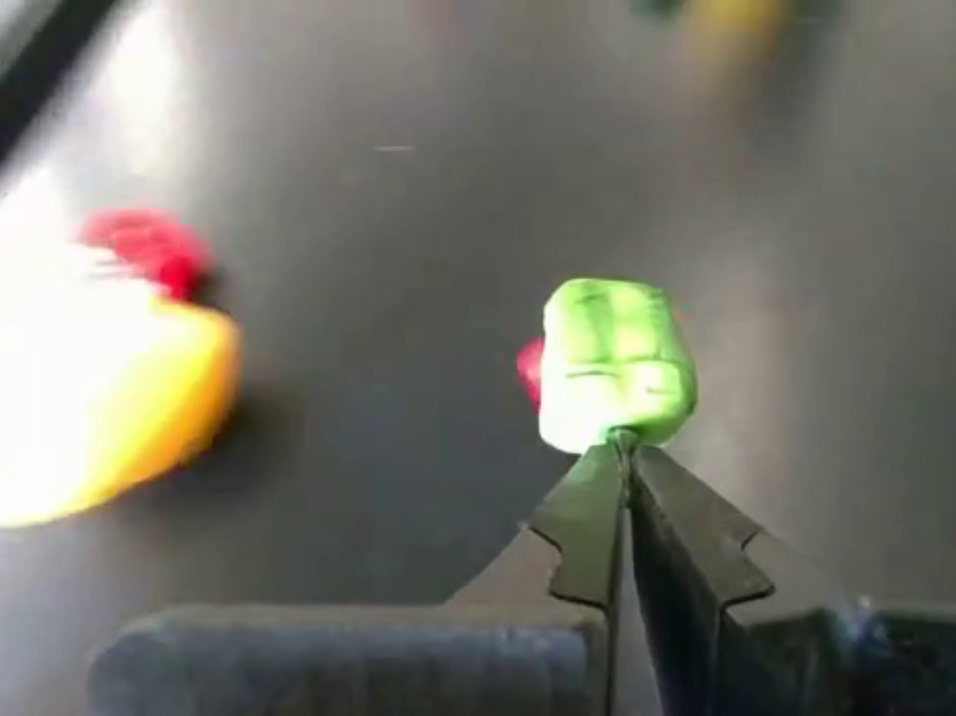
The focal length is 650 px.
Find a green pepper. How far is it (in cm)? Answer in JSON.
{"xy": [620, 384], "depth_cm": 11.1}
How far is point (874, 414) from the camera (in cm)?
19.7
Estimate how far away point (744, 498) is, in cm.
18.9
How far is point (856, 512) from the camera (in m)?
0.185
